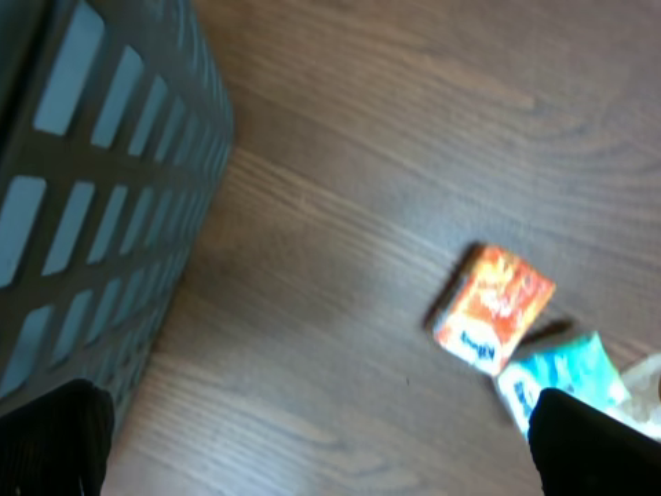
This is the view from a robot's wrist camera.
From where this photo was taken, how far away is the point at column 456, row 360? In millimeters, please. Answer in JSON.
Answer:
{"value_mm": 331}
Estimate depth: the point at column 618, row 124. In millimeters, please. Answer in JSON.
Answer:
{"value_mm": 318}
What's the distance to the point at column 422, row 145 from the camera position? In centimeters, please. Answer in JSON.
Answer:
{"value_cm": 32.1}
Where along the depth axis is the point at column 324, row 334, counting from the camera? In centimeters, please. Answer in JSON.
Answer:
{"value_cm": 33.1}
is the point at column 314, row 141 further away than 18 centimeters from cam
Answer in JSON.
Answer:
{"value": true}
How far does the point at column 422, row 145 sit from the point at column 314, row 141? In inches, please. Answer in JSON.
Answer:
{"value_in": 3.0}
